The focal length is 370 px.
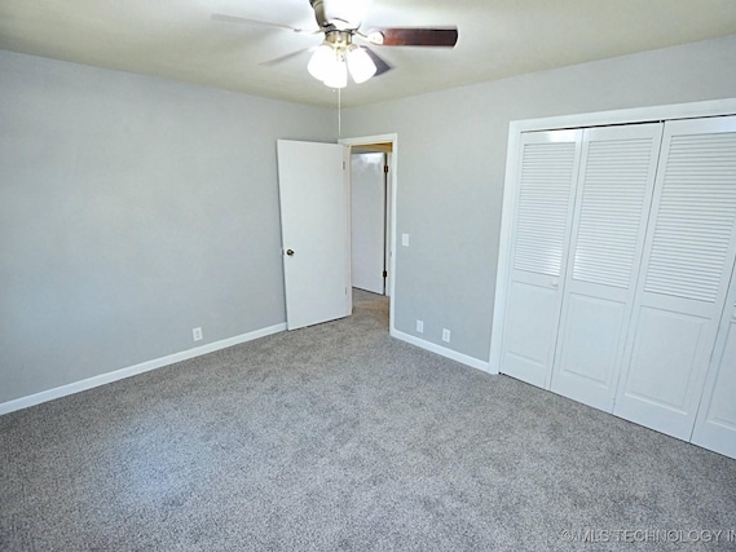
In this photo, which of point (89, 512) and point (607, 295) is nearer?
point (89, 512)

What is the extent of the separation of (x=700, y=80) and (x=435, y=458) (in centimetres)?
256

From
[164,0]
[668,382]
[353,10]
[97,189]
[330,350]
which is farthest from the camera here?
[330,350]

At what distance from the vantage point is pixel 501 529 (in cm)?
171

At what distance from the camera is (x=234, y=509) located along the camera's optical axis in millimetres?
1852

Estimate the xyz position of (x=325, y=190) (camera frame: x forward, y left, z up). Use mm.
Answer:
(3983, 452, 914)

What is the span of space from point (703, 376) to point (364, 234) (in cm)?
418

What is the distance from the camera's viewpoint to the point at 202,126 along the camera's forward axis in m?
3.18

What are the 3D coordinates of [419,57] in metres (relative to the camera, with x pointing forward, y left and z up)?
(2.20, -0.31, 1.31)

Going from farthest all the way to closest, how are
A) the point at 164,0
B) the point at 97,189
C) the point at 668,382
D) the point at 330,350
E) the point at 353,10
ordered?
the point at 330,350 → the point at 97,189 → the point at 668,382 → the point at 164,0 → the point at 353,10

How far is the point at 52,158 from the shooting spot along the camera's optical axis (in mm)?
2568

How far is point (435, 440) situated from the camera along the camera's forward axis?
91.7 inches

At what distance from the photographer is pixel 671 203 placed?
6.96 feet

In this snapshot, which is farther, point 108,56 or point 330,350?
point 330,350

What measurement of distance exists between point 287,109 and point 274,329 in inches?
88.3

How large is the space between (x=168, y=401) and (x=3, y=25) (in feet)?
7.79

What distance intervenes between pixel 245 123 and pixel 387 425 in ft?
9.39

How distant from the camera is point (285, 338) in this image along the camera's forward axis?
153 inches

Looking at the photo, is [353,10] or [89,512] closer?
[353,10]

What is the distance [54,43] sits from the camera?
2192 mm

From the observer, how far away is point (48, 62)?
248 centimetres

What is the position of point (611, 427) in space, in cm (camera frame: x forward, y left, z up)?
(241, -163, -101)

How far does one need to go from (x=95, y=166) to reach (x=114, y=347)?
1.38 meters
